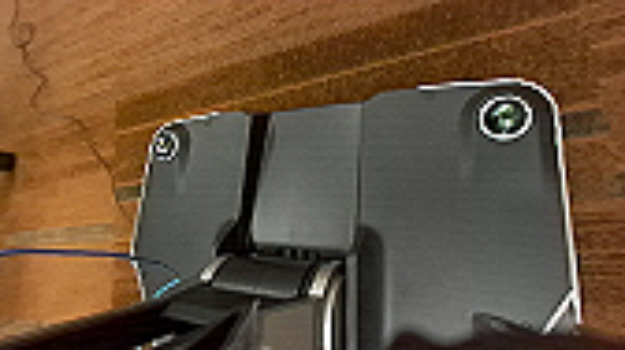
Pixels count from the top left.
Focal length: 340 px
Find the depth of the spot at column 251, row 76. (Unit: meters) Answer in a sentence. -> The spot at column 251, row 76 appears at a camera distance of 0.875 meters.
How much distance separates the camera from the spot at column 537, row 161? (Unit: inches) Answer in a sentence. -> The depth of the spot at column 537, row 161 is 15.0 inches.
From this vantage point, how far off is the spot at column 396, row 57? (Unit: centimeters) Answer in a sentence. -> Relative to the camera, the spot at column 396, row 57 sits at a depth of 72.5 centimeters.
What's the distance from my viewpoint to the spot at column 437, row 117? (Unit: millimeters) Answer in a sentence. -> The camera is separated from the spot at column 437, row 117 by 433 millimeters.
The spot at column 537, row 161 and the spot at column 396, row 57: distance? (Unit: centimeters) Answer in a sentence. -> The Euclidean distance from the spot at column 537, row 161 to the spot at column 396, row 57 measures 42.6 centimeters.
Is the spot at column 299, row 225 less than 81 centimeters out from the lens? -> Yes.
